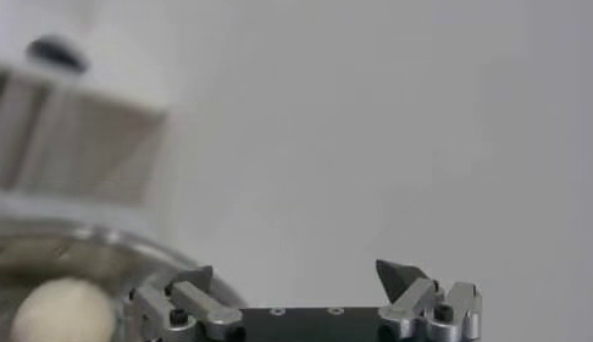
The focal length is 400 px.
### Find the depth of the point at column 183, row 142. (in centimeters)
83 centimeters

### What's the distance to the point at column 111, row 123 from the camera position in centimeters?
103 centimeters

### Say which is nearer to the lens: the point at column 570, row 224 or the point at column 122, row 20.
The point at column 570, row 224

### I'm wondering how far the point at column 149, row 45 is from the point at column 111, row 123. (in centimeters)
23 centimeters

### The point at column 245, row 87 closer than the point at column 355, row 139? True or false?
False

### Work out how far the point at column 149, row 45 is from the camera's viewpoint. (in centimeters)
94 centimeters

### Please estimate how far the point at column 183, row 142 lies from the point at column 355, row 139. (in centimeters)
40 centimeters

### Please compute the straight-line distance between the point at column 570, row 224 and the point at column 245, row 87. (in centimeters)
53 centimeters

